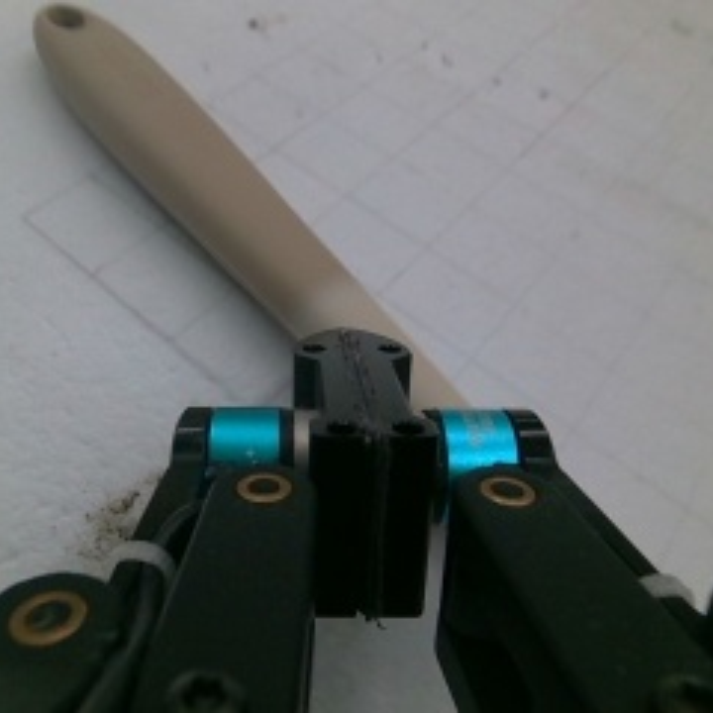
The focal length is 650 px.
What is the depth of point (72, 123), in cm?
16.4
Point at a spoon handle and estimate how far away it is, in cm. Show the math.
Position in the image: (218, 179)
Opposite edges: (208, 251), (271, 188)
Size in the image = sqrt((271 - 208)^2 + (251 - 188)^2) = 89 px
Real size: about 1.9 cm
Distance = focal length * real size / size in the image = 650 * 1.9 / 89 = 13.9 cm
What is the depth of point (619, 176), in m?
0.17
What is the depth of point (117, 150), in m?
0.15
